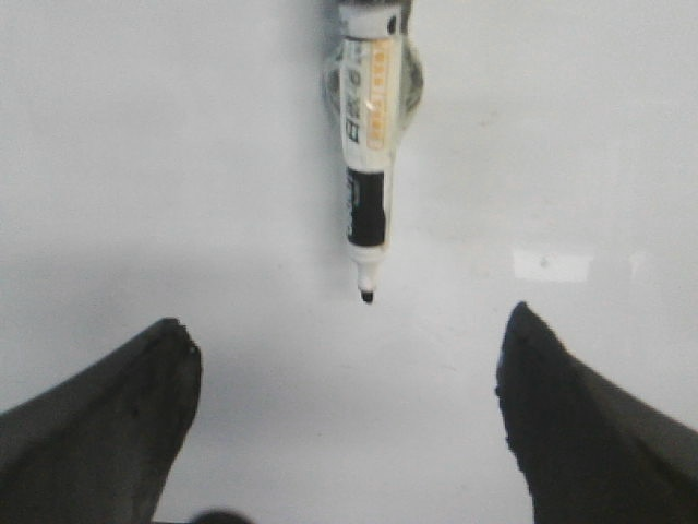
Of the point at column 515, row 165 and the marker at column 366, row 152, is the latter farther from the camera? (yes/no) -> no
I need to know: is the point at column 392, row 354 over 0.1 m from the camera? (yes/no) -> yes
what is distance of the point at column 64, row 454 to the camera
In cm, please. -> 7.1 cm
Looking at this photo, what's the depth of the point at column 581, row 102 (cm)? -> 17.2 cm
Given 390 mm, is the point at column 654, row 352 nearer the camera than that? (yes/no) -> yes
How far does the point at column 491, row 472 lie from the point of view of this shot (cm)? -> 30.4 cm
